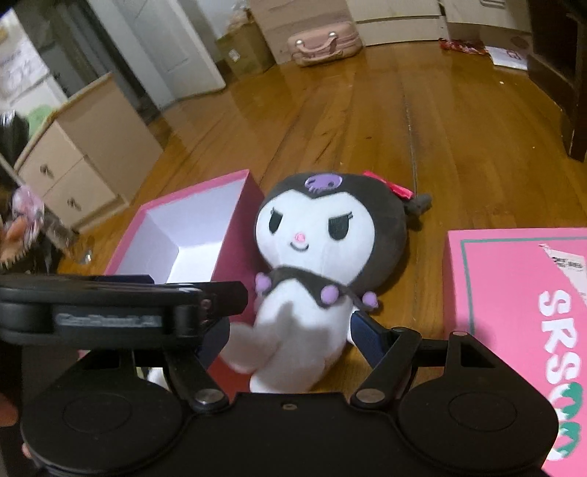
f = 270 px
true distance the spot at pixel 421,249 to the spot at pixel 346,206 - 5 in
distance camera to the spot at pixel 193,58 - 41 in
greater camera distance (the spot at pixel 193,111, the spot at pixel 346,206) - the spot at pixel 193,111
